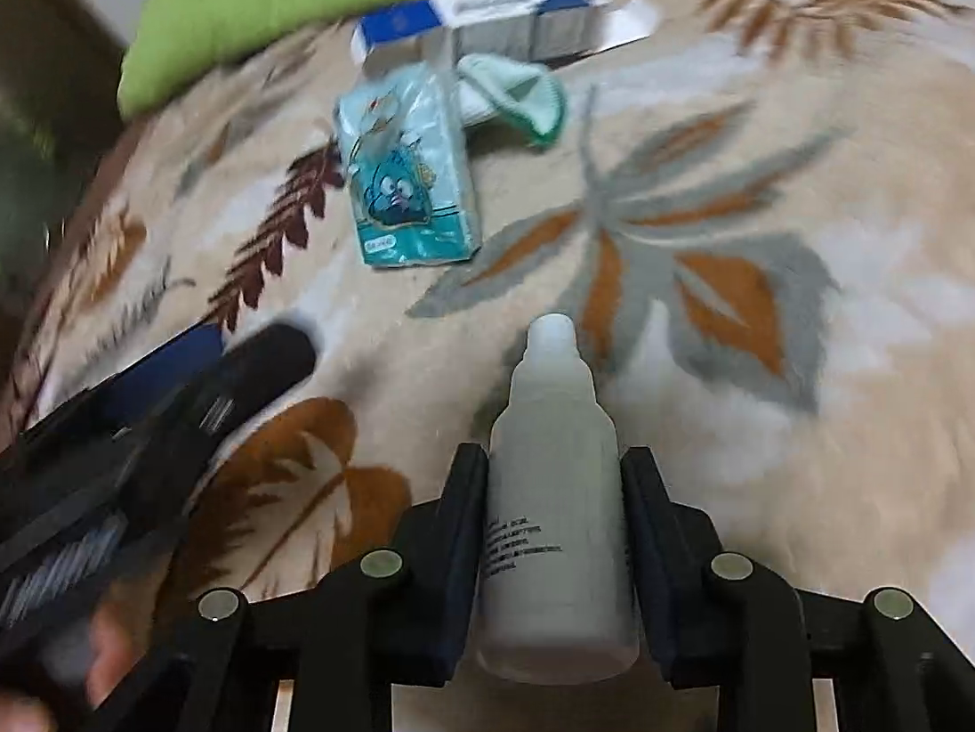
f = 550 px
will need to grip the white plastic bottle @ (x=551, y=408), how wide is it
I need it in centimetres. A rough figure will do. 3
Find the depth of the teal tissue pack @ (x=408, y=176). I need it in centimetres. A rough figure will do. 20
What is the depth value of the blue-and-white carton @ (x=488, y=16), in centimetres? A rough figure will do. 21
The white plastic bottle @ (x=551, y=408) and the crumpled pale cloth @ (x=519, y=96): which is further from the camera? crumpled pale cloth
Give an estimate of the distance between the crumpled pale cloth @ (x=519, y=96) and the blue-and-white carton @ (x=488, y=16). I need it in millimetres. 41
